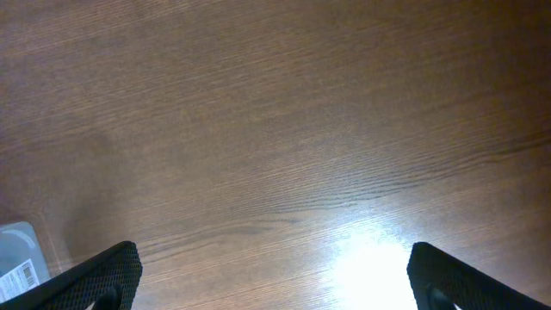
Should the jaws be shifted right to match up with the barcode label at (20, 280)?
no

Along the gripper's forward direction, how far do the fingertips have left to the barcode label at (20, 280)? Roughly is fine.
14 centimetres along the approach axis.

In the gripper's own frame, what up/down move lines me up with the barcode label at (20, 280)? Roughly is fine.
It's 18 centimetres down in the gripper's frame.

